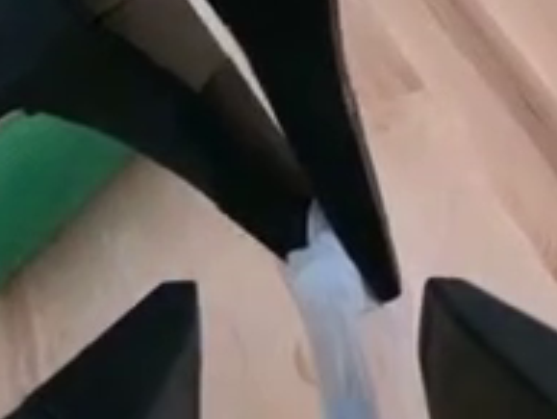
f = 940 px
Prompt: If you measured from the camera, would the spot at (x=148, y=336) or the spot at (x=212, y=365) be closer?
Response: The spot at (x=148, y=336).

Prompt: Depth to the spot at (x=7, y=206), please.
Response: 13.3 inches.

Prompt: Estimate the distance between the camera and the spot at (x=203, y=145).
Response: 6.2 inches.

Prompt: If you measured from the camera, would the spot at (x=316, y=229) or the spot at (x=494, y=10) be closer?
Response: The spot at (x=316, y=229).

